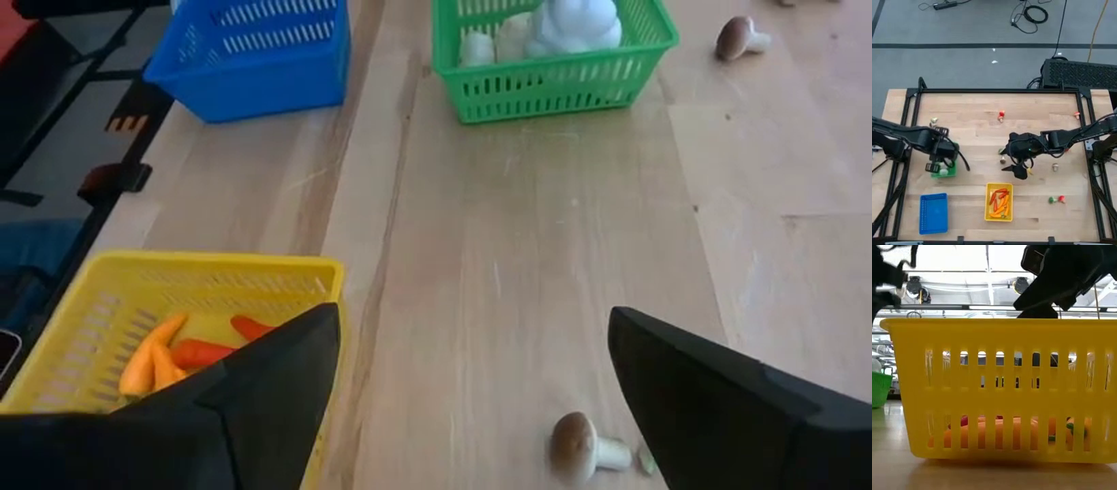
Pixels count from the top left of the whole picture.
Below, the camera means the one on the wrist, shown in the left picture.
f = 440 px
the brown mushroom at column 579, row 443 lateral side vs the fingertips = right
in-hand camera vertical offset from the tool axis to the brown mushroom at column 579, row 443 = down by 9.0 centimetres
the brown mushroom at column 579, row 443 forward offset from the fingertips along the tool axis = 5.2 centimetres
